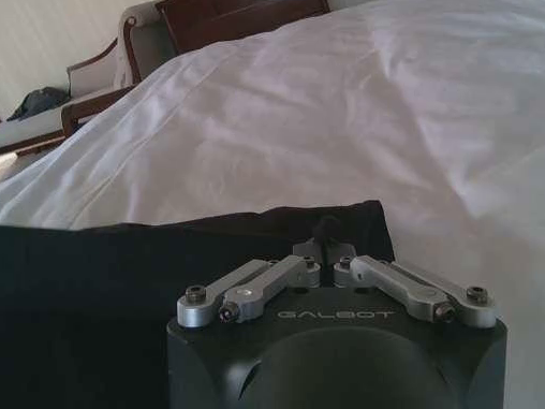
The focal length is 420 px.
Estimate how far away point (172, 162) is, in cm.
55.0
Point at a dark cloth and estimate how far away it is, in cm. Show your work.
Pixel: (46, 98)
Edge pixels: (15, 110), (65, 91)
Apparent span = √((65 − 15)² + (110 − 91)²) = 53 px
True span ≈ 43.6 cm
Distance = focal length × true span / apparent span = 420 × 43.6 / 53 = 345.5 cm
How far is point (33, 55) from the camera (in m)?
3.69
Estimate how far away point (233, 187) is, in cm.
44.7
